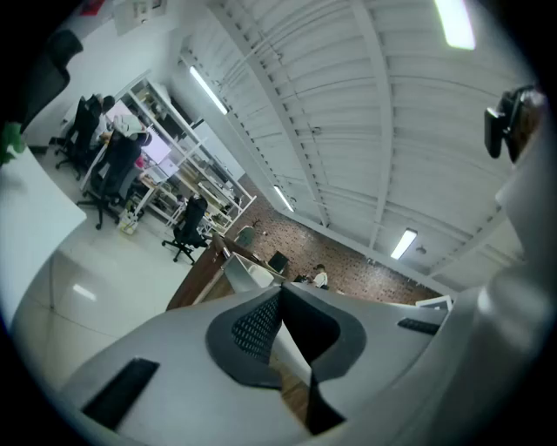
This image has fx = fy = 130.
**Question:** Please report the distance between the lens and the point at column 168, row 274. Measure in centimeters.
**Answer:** Approximately 134.4 cm.

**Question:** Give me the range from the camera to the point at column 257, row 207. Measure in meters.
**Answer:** 6.101 m from the camera.

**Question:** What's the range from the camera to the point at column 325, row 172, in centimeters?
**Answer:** 242.5 cm, roughly.

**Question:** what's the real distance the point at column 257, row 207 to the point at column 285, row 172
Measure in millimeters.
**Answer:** They're about 3077 mm apart.

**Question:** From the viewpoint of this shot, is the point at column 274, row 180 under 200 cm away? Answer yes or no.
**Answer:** No

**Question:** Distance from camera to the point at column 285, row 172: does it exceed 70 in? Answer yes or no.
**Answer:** Yes

